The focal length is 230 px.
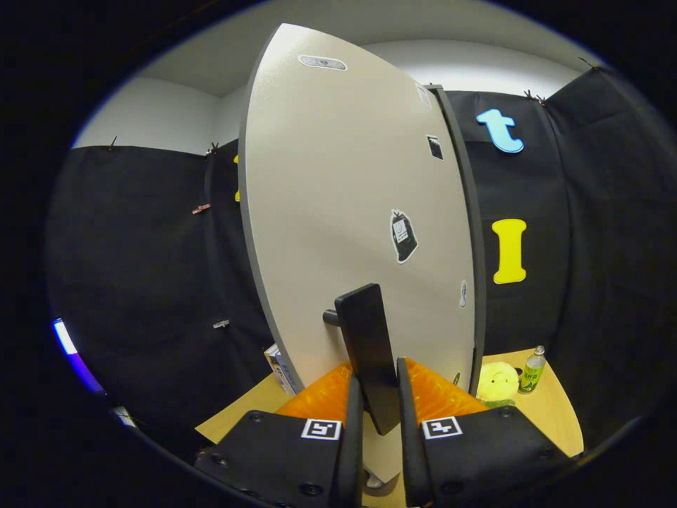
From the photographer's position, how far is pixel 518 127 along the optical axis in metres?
0.625

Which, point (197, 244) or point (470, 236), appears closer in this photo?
point (470, 236)

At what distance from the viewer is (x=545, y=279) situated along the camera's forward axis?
2.314 feet

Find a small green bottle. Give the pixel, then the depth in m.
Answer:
[532,370], 0.386 m

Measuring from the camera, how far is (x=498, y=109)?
640 mm

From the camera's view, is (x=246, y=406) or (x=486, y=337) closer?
(x=246, y=406)

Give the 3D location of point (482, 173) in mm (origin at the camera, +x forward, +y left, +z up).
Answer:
(736, -552, 382)

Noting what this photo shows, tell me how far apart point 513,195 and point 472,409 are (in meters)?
0.974

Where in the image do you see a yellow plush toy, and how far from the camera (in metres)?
(497, 383), 0.419 metres

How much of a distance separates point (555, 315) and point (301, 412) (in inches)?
48.39

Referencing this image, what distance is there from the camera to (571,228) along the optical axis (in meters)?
0.611

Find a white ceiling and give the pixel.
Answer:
(221, 56)

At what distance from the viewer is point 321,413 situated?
0.258 ft

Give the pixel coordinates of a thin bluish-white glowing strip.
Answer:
(70, 346)

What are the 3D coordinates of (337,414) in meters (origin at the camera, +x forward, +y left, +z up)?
(0.077, 0.005, -0.079)

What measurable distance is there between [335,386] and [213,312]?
1110 mm

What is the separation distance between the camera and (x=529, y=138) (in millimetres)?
617

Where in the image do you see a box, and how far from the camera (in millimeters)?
(280, 367), 665 millimeters

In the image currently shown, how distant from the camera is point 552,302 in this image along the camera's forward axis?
700mm

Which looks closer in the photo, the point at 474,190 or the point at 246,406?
the point at 474,190

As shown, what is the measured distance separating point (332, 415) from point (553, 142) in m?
1.256

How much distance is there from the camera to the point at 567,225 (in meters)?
0.627
